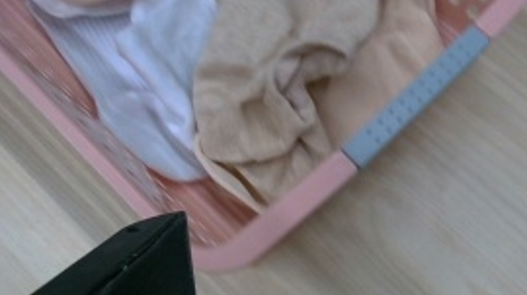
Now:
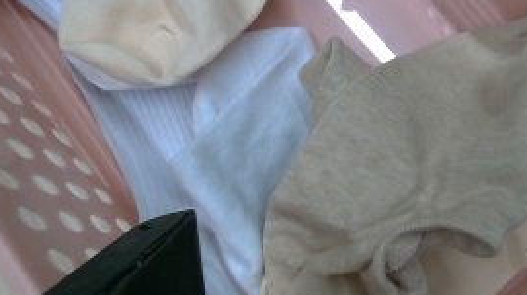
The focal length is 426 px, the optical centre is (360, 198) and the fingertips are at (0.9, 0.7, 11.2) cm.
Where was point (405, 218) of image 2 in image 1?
[285, 47]
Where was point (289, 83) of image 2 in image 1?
[205, 1]
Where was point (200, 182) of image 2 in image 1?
[138, 52]
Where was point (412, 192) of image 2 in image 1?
[289, 32]
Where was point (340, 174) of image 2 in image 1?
[239, 32]
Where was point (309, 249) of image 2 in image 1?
[225, 96]
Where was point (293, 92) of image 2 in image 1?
[208, 7]
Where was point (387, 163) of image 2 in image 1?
[270, 18]
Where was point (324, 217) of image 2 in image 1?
[231, 61]
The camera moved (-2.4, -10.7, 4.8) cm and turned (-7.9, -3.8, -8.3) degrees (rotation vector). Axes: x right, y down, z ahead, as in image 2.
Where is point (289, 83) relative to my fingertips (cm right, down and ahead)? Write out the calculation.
Same point in image 1: (205, 1)
Lens distortion: small
Corrected for the turn = (205, 1) rotated by (7.9, 3.8, 8.3) degrees = (261, -91)
Shift in y = -91 - 83 = -174 px
Pixels from centre = -91 - 198 = -289 px
Depth = (focal length * move down - pixels from centre * move ahead) / shift = (426 * (-10.7) - (-289) * 4.8) / (-174) = (-4558.2 - (-1387.2)) / (-174) = -3171 / (-174) = 18.2 cm
Right of the camera = (x - centre x) * depth / focal length = (289 - 360) * 18.2 / 426 = -3.0 cm
Down from the camera = (y - centre y) * depth / focal length = (83 - 198) * 18.2 / 426 = -4.9 cm
From the fingertips = (right, down, depth) - fingertips = (-3.0, -4.9, 18.2) - (0.9, 0.7, 11.2) = (-3.9, -5.6, 7.0) cm
Would the fingertips close on that exact spot? no
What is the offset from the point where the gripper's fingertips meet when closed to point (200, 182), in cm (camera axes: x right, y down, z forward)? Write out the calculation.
Same point in image 1: (138, 52)
Lens distortion: small
Corrected for the turn = (138, 52) rotated by (7.9, 3.8, 8.3) degrees = (188, -42)
Shift in y = -42 - 182 = -224 px
Pixels from centre = -42 - 198 = -240 px
Depth = (focal length * move down - pixels from centre * move ahead) / shift = (426 * (-10.7) - (-240) * 4.8) / (-224) = (-4558.2 - (-1152)) / (-224) = -3406.2 / (-224) = 15.2 cm
Right of the camera = (x - centre x) * depth / focal length = (200 - 360) * 15.2 / 426 = -5.7 cm
Down from the camera = (y - centre y) * depth / focal length = (182 - 198) * 15.2 / 426 = -0.6 cm
From the fingertips = (right, down, depth) - fingertips = (-5.7, -0.6, 15.2) - (0.9, 0.7, 11.2) = (-6.6, -1.3, 4.0) cm
Would the fingertips close on that exact spot? no
